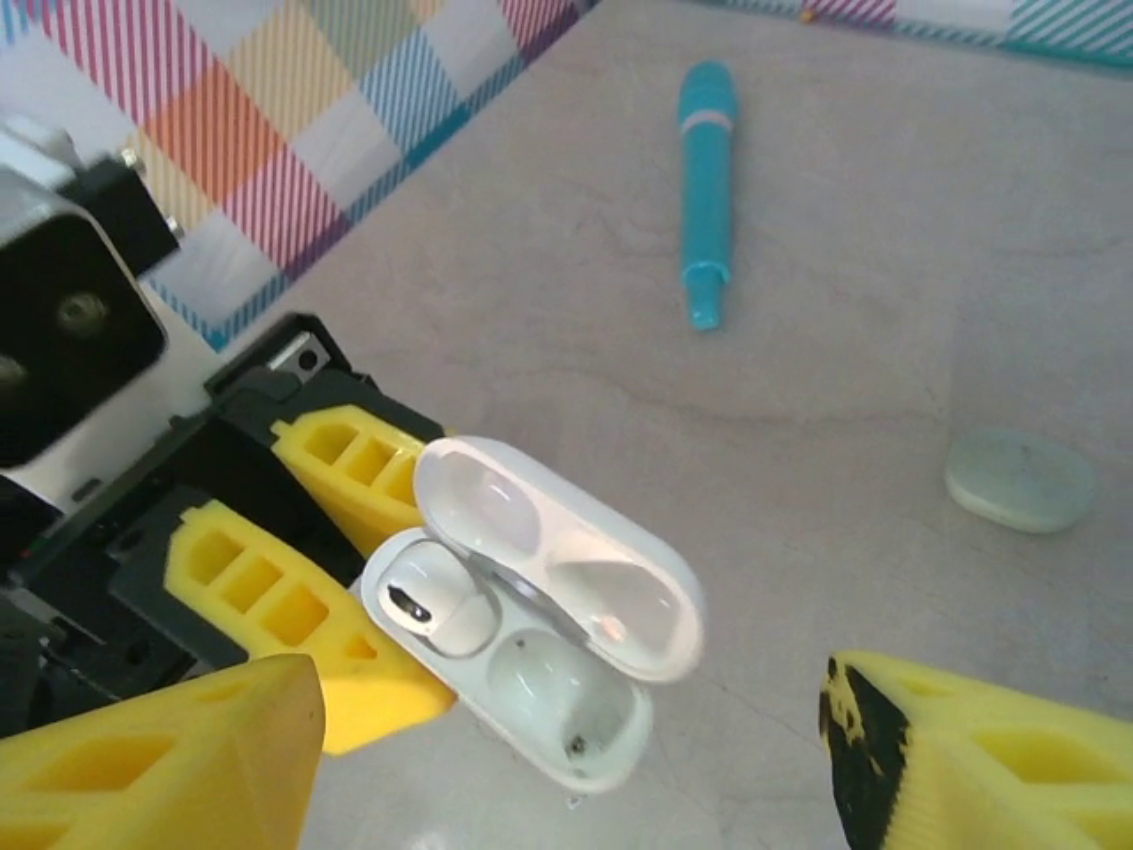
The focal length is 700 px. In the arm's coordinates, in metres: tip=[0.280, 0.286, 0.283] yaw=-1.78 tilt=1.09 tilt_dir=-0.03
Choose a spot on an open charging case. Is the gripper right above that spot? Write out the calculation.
Open charging case: at (593, 611)
Where the gripper would land: (624, 730)
Offset right in the image ≈ -0.003 m
Offset up in the image ≈ 0.017 m
Image right, in the arm's axes = (cos(yaw), sin(yaw)) = (cos(-1.78), sin(-1.78)) = (-0.208, -0.978)
Image up, in the arm's axes = (-sin(yaw), cos(yaw)) = (0.978, -0.208)
Move = offset right * image right + offset up * image up = -0.003 * (-0.208, -0.978) + 0.017 * (0.978, -0.208) = (0.017, -0.001) m
New position = tip + move = (0.280, 0.286) + (0.017, -0.001) = (0.297, 0.285) m
Distance to move = sqrt(0.017^2 + (-0.001)^2) = 0.017 m
Lined up (within 0.02 m)? 0.017 < 0.02, so yes
